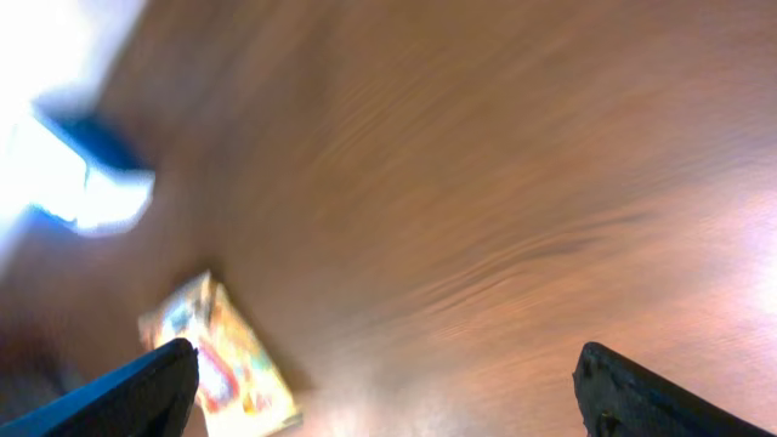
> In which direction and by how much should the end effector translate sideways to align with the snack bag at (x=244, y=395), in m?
Left 0.17 meters.
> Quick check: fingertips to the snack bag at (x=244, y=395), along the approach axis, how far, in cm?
26 centimeters.
